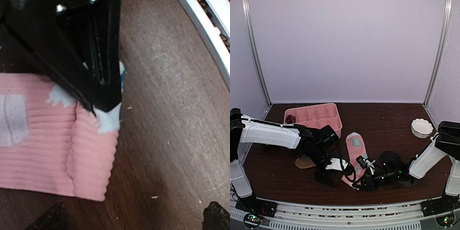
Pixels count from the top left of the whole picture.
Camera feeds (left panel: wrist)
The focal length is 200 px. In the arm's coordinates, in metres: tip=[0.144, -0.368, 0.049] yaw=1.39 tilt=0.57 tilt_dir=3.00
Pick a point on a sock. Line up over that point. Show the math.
Sock: at (14, 139)
Going straight down, the gripper lands at: (137, 193)
Gap right in the picture ≈ -0.088 m
Gap up in the picture ≈ 0.036 m
Picture right, in the arm's axes = (cos(yaw), sin(yaw)) = (cos(1.39), sin(1.39)) = (0.180, 0.984)
Picture up, in the arm's axes = (-sin(yaw), cos(yaw)) = (-0.984, 0.180)
Move = gap right * picture right + gap up * picture up = -0.088 * (0.180, 0.984) + 0.036 * (-0.984, 0.180) = (-0.051, -0.080) m
Target = tip + move = (0.144, -0.368) + (-0.051, -0.080) = (0.093, -0.448) m
Distance to move = sqrt((-0.051)^2 + (-0.080)^2) = 0.095 m
Lined up before the move (within 0.02 m)? 0.095 >= 0.02, so no
